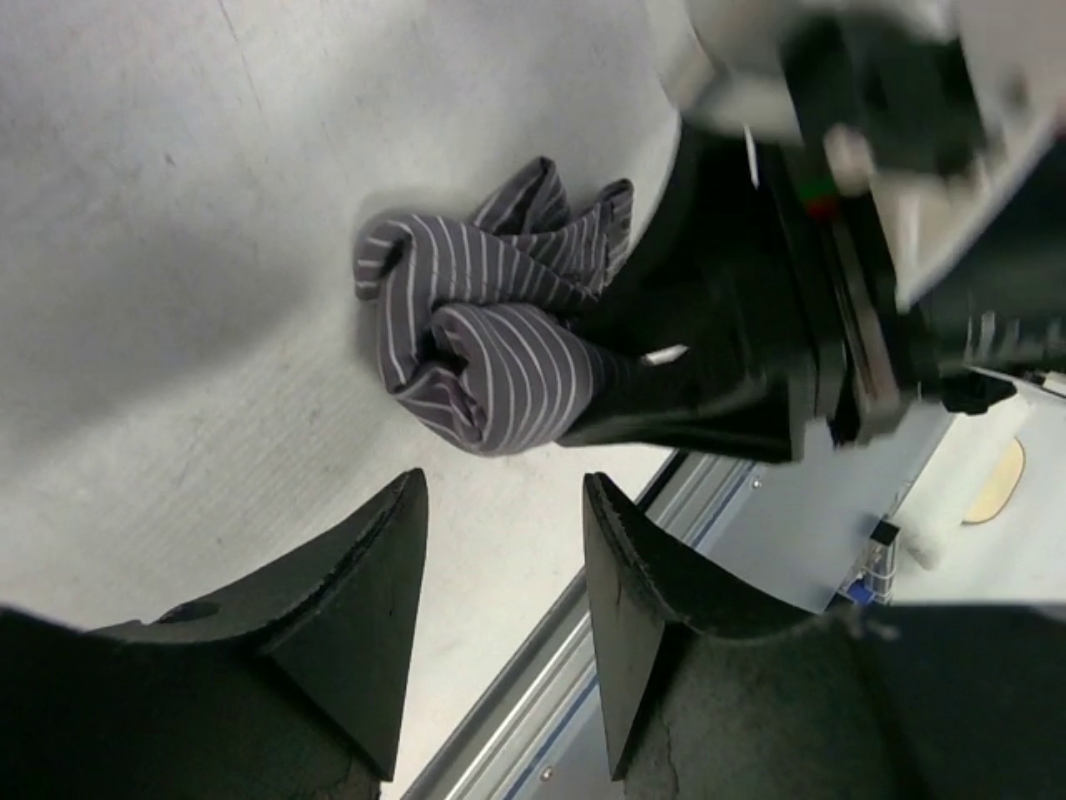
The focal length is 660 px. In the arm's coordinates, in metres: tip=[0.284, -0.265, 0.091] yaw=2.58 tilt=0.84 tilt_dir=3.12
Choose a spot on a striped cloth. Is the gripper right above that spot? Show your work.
Striped cloth: pixel (478, 295)
Where the gripper would land: (339, 374)
Error right in the picture ≈ 0.040 m
Error up in the picture ≈ 0.021 m
Picture right, in the arm's axes = (cos(yaw), sin(yaw)) = (cos(2.58), sin(2.58)) = (-0.846, 0.533)
Picture up, in the arm's axes = (-sin(yaw), cos(yaw)) = (-0.533, -0.846)
Move = error right × picture right + error up × picture up = 0.040 × (-0.846, 0.533) + 0.021 × (-0.533, -0.846) = (-0.045, 0.004) m
Target = tip + move = (0.284, -0.265) + (-0.045, 0.004) = (0.239, -0.261) m
Length of the move = √((-0.045)² + 0.004²) = 0.045 m
Lined up (within 0.02 m)? 0.045 ≥ 0.02, so no
